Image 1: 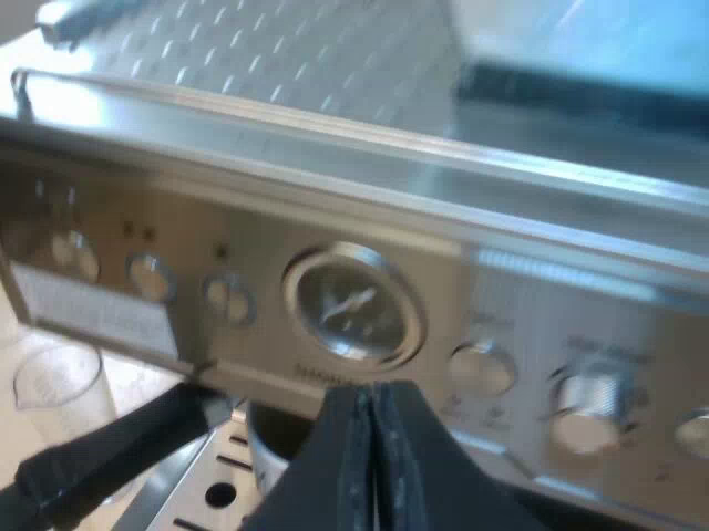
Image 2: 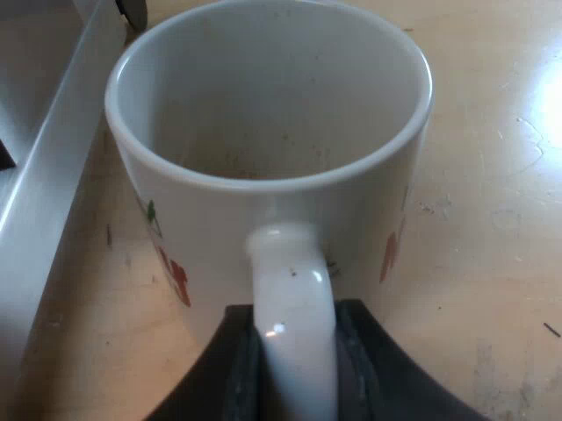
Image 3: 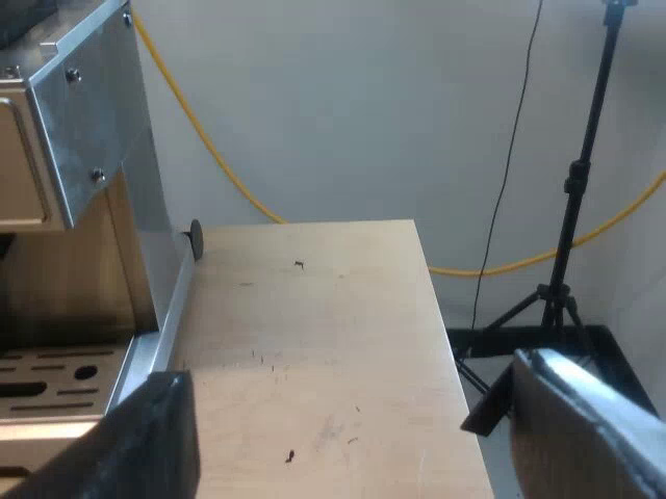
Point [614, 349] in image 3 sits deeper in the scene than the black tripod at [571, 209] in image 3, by 49.3 cm.
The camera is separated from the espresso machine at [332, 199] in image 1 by 18.3 cm.
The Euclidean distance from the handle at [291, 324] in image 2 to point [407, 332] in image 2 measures 10.5 cm.
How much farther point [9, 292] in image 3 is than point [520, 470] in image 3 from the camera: 44.8 cm.
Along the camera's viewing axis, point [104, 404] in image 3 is 51.2 cm out.
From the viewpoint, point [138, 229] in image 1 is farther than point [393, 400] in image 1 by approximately 11.5 cm.
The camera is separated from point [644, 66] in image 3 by 123.5 cm.
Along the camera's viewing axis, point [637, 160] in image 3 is 134.9 cm out.
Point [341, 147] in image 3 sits 129.1 cm from the camera.
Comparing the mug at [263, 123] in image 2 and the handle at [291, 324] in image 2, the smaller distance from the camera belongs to the handle.
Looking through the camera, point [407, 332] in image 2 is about 19.1 cm away.
